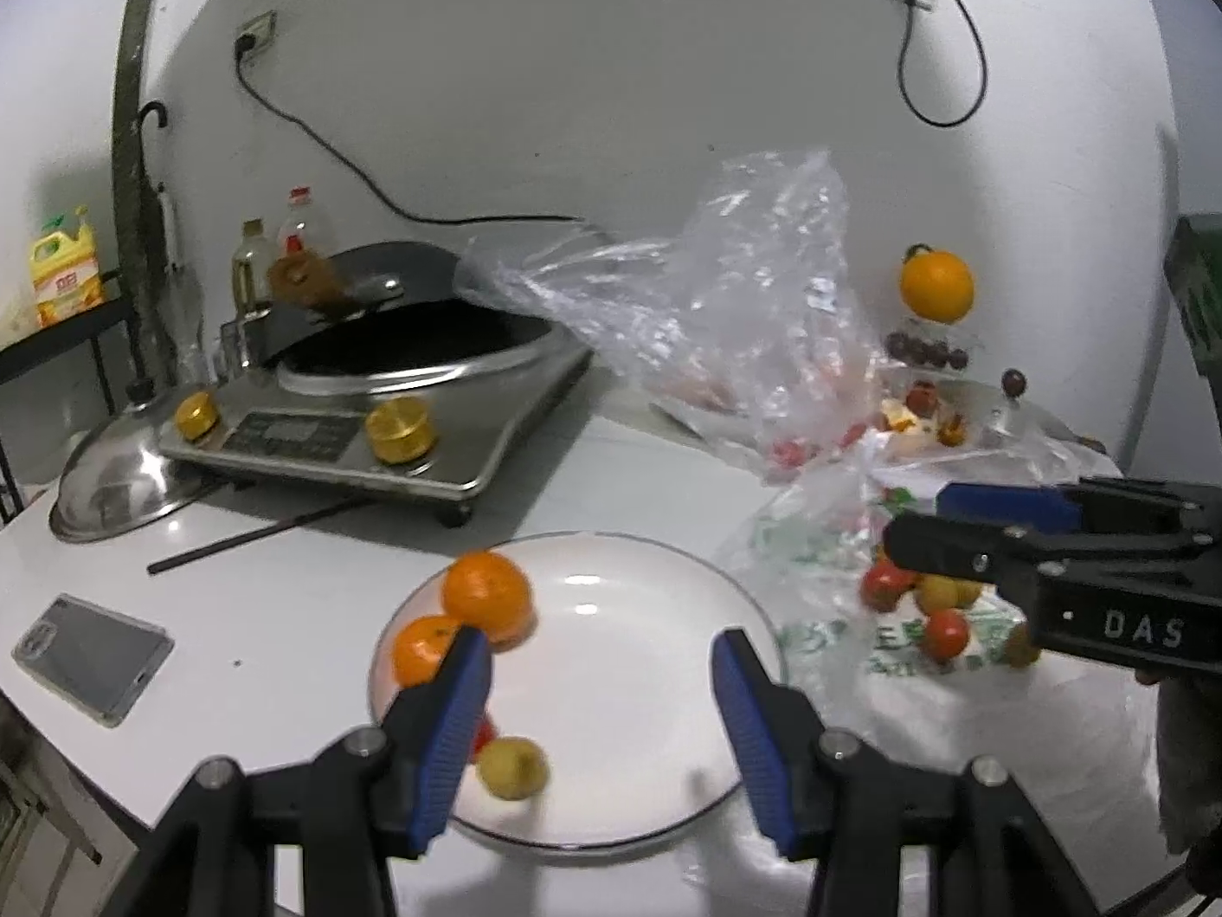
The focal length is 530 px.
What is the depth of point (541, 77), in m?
0.53
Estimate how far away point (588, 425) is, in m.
0.51
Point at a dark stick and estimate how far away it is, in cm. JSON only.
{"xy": [289, 525], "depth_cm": 35.2}
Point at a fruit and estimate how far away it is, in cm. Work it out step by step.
Location: (486, 591)
Opposite edges: (448, 568), (531, 621)
Apparent size = √((531 − 448)² + (621 − 568)²) = 98 px
Real size ≈ 4.6 cm
Distance from the camera = focal length × real size ÷ apparent size = 530 × 4.6 ÷ 98 = 24.9 cm
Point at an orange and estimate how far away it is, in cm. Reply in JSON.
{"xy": [938, 287], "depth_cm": 47.8}
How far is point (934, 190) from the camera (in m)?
0.52
